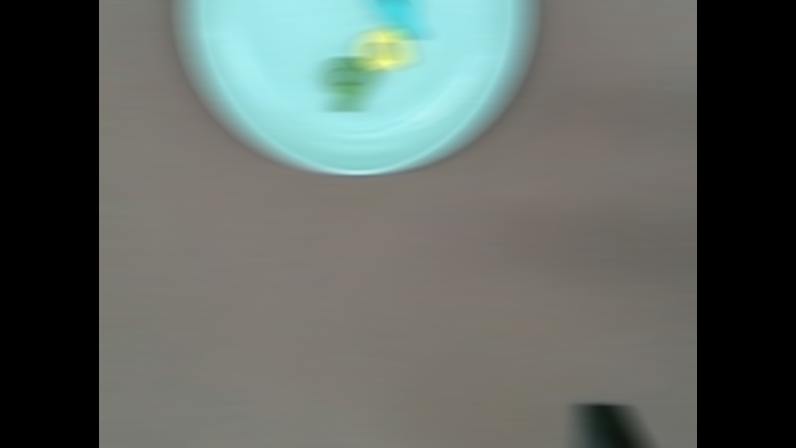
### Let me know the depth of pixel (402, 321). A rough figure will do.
60 centimetres

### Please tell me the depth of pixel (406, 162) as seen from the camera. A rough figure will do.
53 centimetres

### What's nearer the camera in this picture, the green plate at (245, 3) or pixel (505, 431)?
the green plate at (245, 3)

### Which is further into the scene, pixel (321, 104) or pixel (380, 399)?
pixel (380, 399)

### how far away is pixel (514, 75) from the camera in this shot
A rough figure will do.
53 centimetres

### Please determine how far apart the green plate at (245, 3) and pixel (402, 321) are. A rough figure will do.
24 centimetres

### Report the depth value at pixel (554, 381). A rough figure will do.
61 centimetres

